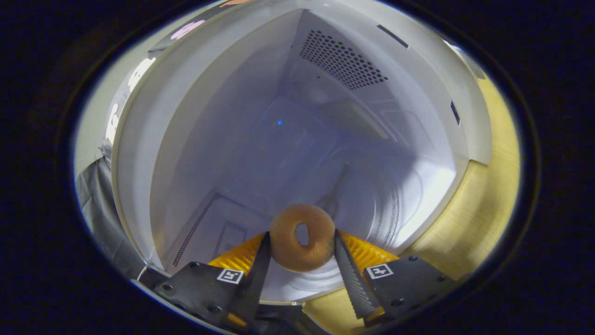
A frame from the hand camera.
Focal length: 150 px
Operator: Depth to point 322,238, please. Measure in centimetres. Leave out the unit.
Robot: 12.2
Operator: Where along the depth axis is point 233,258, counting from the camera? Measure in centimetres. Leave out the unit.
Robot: 8.0
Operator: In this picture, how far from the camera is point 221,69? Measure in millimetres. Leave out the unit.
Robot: 84
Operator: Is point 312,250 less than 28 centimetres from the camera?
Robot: Yes.
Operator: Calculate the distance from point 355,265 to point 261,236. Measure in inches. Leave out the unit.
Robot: 3.5
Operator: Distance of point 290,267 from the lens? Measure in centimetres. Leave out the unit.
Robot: 10.4
